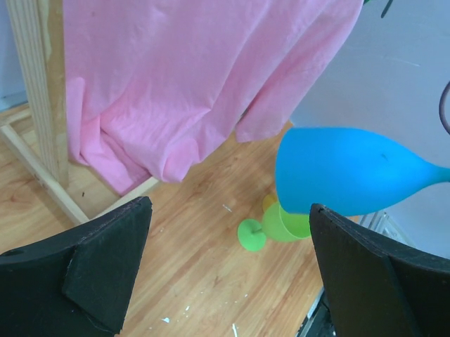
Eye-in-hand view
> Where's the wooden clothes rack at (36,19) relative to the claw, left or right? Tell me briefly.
The wooden clothes rack at (36,19)? left.
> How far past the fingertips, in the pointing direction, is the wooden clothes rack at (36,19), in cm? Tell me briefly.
Estimated 12.3 cm.
